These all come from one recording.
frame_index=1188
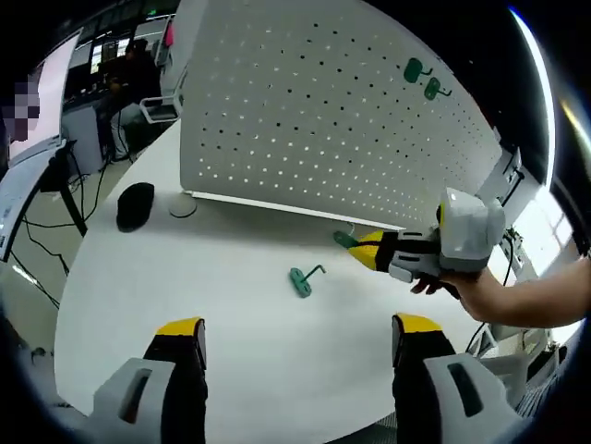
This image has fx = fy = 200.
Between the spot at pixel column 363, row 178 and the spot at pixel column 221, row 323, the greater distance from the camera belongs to the spot at pixel column 363, row 178.
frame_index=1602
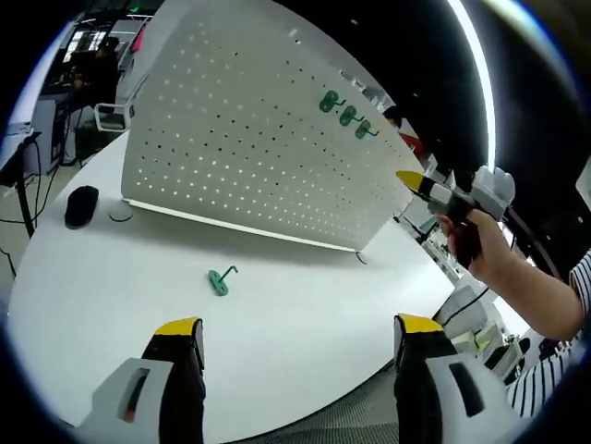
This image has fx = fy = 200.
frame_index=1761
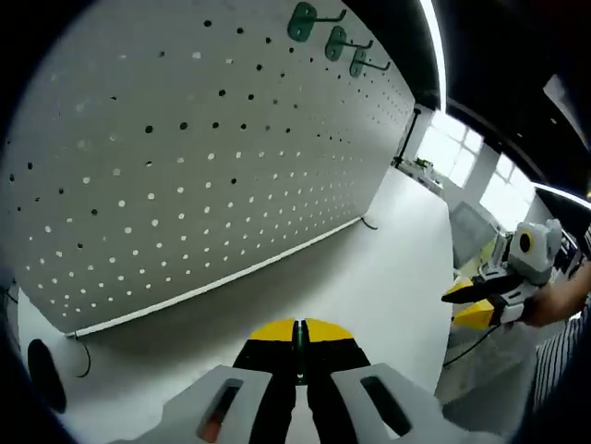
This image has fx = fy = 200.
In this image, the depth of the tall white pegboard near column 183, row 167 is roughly 12.7 cm.
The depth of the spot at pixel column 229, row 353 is 18.1 cm.
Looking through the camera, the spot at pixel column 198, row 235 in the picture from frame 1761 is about 17.9 cm away.
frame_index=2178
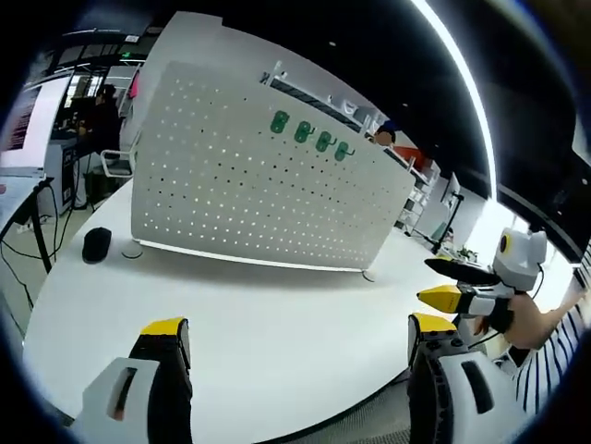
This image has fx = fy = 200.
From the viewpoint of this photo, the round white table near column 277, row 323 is 32.2 cm away.
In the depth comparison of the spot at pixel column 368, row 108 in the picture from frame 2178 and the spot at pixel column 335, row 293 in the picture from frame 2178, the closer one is the spot at pixel column 335, row 293 in the picture from frame 2178.
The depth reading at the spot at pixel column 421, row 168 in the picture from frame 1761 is 294.5 cm.
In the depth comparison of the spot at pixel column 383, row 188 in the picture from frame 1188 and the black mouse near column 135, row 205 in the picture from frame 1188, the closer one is the black mouse near column 135, row 205 in the picture from frame 1188.
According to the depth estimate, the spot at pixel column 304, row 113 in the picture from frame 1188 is 23.6 cm from the camera.
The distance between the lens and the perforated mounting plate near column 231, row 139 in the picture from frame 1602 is 28.5 cm.
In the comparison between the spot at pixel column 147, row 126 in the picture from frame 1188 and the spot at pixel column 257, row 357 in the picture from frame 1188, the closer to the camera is the spot at pixel column 257, row 357 in the picture from frame 1188.
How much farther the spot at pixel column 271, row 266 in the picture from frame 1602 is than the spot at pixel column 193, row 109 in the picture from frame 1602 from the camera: 15.5 cm.
